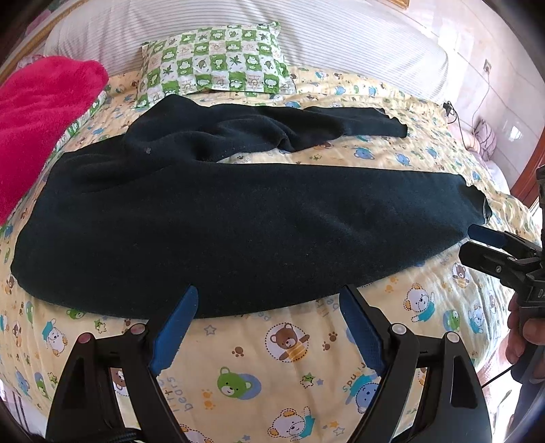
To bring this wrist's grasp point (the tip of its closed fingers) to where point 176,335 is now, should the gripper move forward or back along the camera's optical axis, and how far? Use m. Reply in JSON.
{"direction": "back", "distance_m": 0.051}

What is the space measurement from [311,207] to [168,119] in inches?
8.31

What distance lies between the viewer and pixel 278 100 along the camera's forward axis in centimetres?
38.7

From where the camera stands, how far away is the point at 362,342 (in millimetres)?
76

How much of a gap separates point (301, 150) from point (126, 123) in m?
0.33

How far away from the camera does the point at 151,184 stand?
0.20 meters

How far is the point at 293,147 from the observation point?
0.29 metres

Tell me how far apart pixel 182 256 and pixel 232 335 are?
73mm

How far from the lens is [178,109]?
233mm

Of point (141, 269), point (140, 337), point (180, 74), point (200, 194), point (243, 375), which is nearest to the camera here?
point (140, 337)

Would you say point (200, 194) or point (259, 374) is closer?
point (259, 374)

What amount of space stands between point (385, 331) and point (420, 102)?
2.613 feet

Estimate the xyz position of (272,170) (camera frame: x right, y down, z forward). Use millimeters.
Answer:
(4, -59, 215)

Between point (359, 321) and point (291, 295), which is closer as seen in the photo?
point (359, 321)

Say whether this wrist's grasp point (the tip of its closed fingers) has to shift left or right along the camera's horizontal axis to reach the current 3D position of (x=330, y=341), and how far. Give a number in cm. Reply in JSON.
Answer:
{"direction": "right", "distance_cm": 4.7}

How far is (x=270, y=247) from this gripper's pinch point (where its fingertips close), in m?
0.04

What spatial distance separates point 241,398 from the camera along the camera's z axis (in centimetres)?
10.9

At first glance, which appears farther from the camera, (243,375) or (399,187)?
(399,187)

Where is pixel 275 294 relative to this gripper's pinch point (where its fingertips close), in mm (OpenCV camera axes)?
(5, 15, 22)

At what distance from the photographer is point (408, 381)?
0.04 metres

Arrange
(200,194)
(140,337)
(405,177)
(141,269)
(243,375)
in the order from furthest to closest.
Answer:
(405,177) > (200,194) > (141,269) > (243,375) > (140,337)

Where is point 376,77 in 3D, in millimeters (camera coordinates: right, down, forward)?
(347, -481, 484)

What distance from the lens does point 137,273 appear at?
146mm

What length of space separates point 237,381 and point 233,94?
47.7 centimetres

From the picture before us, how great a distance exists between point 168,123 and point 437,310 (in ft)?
1.20

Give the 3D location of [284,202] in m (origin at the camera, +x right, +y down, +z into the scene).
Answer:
(0.015, -0.023, 0.194)

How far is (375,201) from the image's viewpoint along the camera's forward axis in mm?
202
